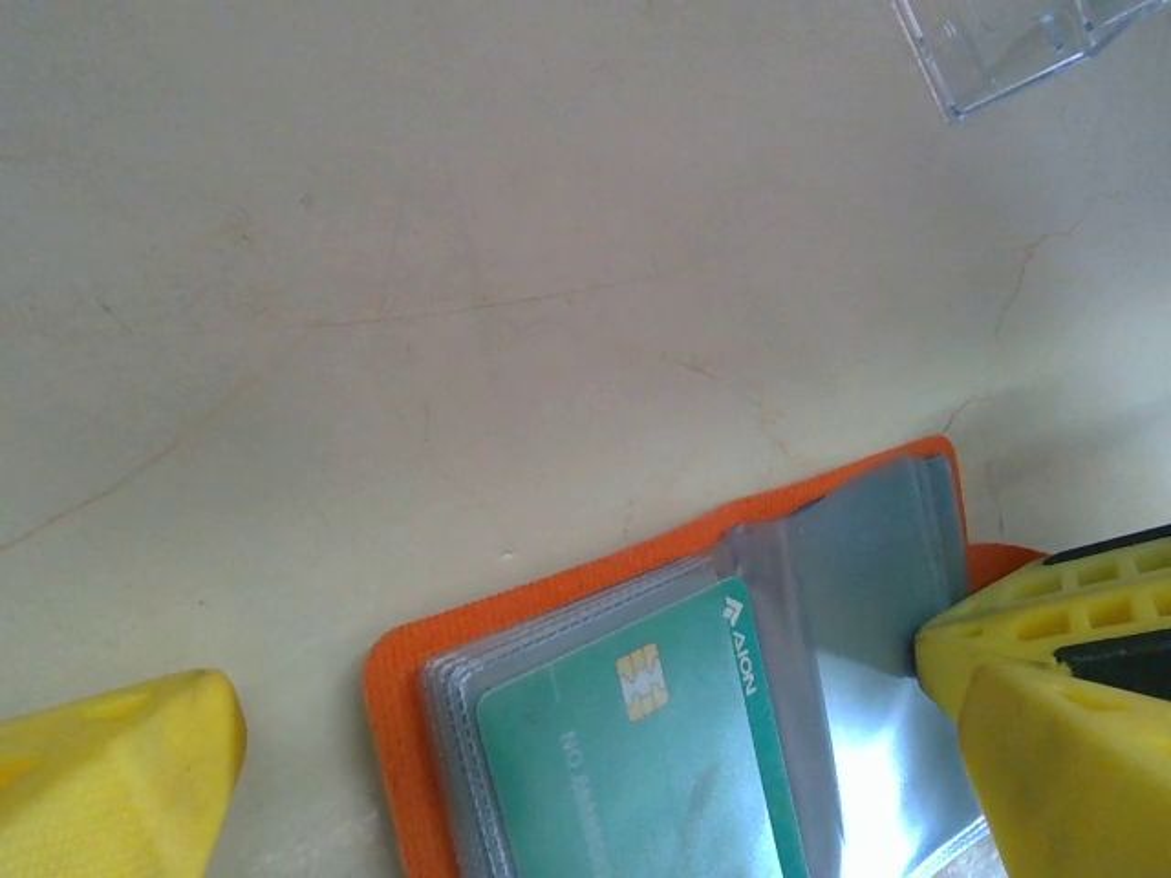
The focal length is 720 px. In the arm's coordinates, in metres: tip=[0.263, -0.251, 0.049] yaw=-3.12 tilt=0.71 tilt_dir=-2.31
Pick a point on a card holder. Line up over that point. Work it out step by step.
Card holder: at (551, 613)
Where the gripper would land: (535, 671)
Gap right in the picture: about 0.007 m
Gap up in the picture: about 0.007 m
Picture right, in the arm's axes = (cos(yaw), sin(yaw)) = (cos(-3.12), sin(-3.12)) = (-1.000, -0.022)
Picture up, in the arm's axes = (-sin(yaw), cos(yaw)) = (0.022, -1.000)
Move = gap right * picture right + gap up * picture up = 0.007 * (-1.000, -0.022) + 0.007 * (0.022, -1.000) = (-0.007, -0.007) m
Target = tip + move = (0.263, -0.251) + (-0.007, -0.007) = (0.256, -0.258) m
Length of the move = sqrt((-0.007)^2 + (-0.007)^2) = 0.010 m
Lined up before moving (within 0.02 m)? 0.010 < 0.02, so yes
